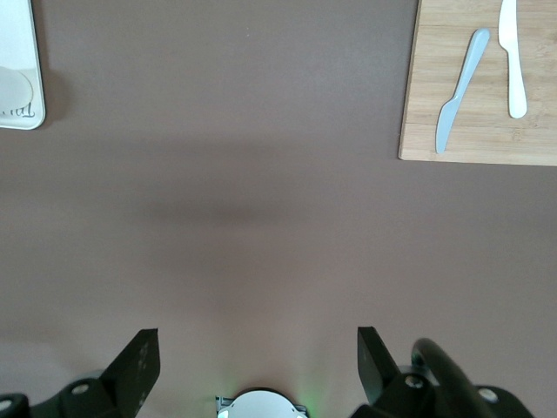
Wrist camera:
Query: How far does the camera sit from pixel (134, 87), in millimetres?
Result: 522
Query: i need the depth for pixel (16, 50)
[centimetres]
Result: 50.9
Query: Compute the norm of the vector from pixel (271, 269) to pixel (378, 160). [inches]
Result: 10.3
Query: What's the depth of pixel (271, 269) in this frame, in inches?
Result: 24.0
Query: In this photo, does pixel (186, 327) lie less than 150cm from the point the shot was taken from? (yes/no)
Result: yes
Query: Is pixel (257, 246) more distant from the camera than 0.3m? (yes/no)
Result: yes
